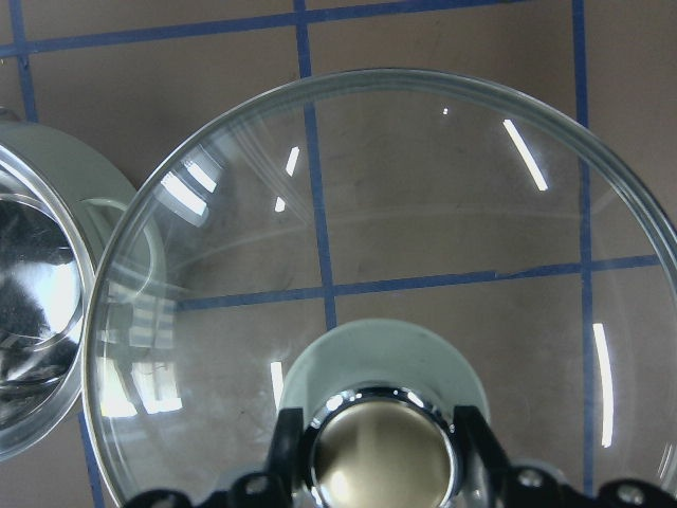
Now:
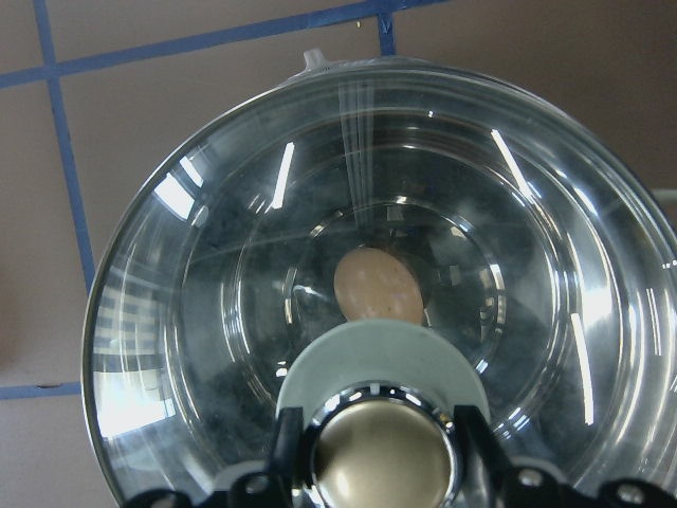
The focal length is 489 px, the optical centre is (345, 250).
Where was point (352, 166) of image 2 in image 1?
out of view
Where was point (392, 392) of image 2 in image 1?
moved
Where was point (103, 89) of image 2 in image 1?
out of view
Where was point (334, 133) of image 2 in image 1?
out of view
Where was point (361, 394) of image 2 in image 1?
moved
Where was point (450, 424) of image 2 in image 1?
moved
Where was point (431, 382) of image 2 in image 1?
moved
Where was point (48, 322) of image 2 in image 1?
out of view
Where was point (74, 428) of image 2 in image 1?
out of view
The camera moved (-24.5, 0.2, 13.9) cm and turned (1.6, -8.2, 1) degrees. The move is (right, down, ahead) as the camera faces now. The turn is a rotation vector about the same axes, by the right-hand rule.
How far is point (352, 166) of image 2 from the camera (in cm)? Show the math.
Match in image 1: out of view, so can't triangulate
Depth by eye ~ 25.9 cm
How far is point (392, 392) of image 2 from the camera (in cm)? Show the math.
Match in image 1: it moved, so can't triangulate
Depth by eye ~ 14.0 cm
